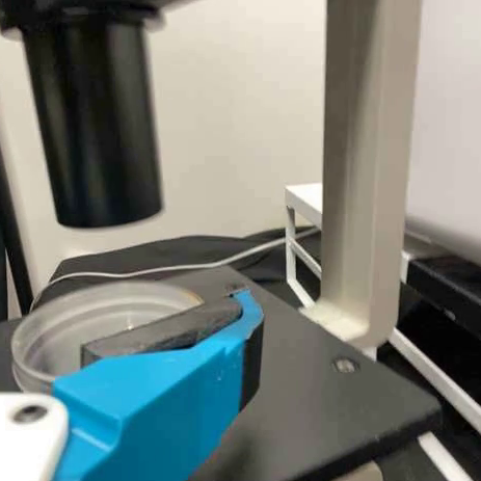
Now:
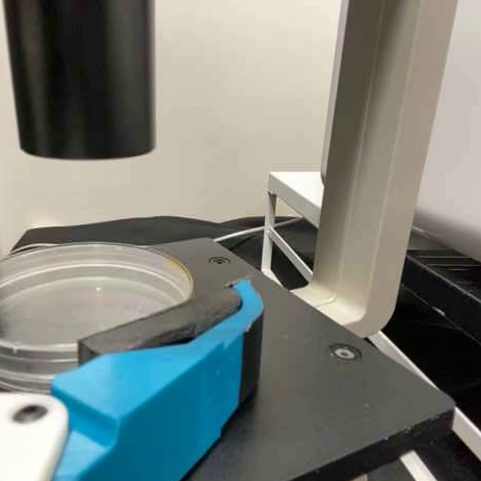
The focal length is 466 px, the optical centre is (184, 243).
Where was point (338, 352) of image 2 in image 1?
[340, 366]
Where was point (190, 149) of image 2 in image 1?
[209, 169]
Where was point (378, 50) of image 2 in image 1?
[353, 97]
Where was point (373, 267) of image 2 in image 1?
[371, 284]
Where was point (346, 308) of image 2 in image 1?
[351, 322]
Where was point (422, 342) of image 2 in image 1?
[446, 343]
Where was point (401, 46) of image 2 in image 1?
[371, 93]
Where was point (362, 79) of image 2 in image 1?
[342, 121]
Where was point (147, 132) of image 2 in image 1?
[156, 192]
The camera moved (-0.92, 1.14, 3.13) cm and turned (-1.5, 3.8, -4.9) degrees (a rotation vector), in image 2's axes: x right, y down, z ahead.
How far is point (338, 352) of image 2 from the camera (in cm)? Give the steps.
In image 1: (340, 366)
Lens distortion: small
With the camera's turn undone = (340, 366) rotated by (1.5, -3.8, 4.9) degrees = (295, 362)
Shift in x = 295 − 338 = -43 px
Pixels from centre = 295 − 184 = 111 px
Depth = (focal length × move right − pixels from centre × move ahead) / shift = (466 × (-0.92) − 111 × 3.13) / (-43) = (-428.72 − 347.43) / (-43) = -776.15 / (-43) = 18.1 cm
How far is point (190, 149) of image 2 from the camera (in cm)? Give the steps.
In image 1: (209, 169)
Lens distortion: small
With the camera's turn undone = (209, 169) rotated by (1.5, -3.8, 4.9) degrees = (185, 158)
Shift in y = 158 − 149 = 9 px, too small to triangulate
Depth ≈ 89.7 cm
